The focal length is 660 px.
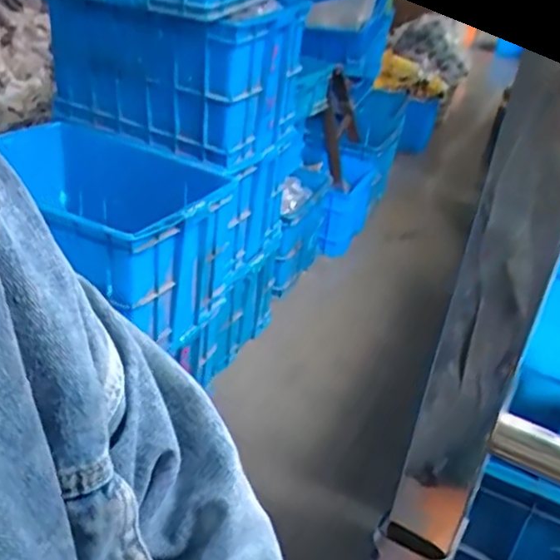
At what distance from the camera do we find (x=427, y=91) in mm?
1914

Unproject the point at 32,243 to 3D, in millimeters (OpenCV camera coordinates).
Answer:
(-95, -14, 252)

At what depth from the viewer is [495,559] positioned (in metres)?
1.063

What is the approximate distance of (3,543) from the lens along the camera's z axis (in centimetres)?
19.1

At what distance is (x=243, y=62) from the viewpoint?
1.313 metres

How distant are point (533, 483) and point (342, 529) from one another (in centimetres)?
107.0

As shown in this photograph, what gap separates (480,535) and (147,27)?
1.110 meters

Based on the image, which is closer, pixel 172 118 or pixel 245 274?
pixel 172 118

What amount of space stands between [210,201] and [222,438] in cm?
117.1

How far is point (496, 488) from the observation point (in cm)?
98.4

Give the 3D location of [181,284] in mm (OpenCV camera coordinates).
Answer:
(-223, 11, 1486)

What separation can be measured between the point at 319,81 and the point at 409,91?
1.523 feet

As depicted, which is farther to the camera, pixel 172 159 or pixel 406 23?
pixel 406 23

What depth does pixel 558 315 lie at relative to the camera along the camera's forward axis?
928mm

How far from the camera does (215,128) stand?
4.626 feet

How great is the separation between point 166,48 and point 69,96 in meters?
0.410

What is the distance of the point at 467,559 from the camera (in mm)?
1079

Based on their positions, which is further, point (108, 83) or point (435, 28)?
point (435, 28)

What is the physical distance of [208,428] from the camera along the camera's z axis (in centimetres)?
33.8

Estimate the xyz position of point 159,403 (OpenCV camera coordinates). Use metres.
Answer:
(-0.060, 0.061, 0.323)

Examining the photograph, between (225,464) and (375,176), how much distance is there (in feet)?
6.139

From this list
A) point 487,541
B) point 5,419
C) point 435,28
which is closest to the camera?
point 5,419

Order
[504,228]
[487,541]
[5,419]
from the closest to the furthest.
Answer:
[5,419]
[504,228]
[487,541]
